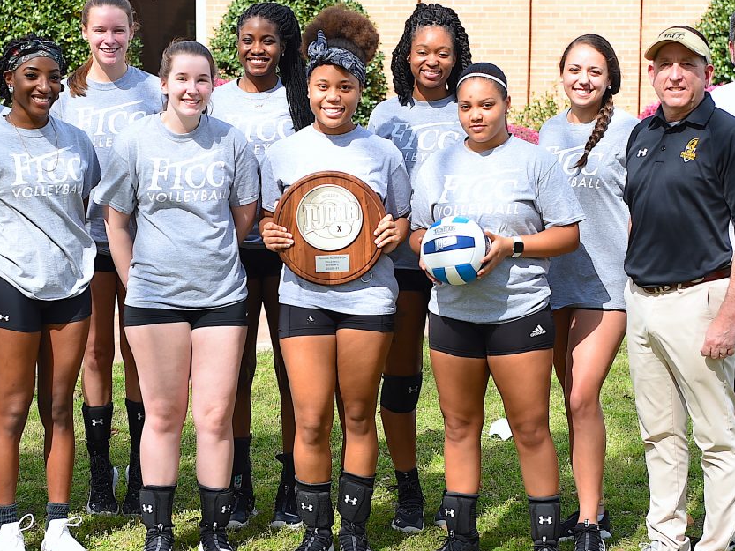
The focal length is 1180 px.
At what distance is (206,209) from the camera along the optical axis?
4.85 m

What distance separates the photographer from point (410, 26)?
5.41m

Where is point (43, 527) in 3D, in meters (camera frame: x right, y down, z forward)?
(-1.54, 1.20, 5.51)

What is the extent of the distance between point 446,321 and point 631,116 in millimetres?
1270

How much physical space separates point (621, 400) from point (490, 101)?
3894mm

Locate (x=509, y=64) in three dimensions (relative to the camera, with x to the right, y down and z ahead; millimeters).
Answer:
(1992, -2970, 16851)

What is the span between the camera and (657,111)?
4.89m

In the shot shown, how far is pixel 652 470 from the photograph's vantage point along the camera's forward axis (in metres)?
4.95

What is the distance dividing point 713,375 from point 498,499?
69.2 inches

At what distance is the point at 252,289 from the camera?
5.38m

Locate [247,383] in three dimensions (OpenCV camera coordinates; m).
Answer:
(-0.56, 0.51, 5.53)

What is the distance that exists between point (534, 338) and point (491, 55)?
41.9ft

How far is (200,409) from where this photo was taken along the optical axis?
16.3ft

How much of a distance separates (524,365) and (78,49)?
10310 mm

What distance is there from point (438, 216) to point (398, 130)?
0.67 metres

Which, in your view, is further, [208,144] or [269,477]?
[269,477]

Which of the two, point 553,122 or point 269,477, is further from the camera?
point 269,477

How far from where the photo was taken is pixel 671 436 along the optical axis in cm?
489

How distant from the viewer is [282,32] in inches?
209

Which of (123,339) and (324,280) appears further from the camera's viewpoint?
(123,339)

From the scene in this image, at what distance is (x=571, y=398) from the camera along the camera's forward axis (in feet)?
16.8
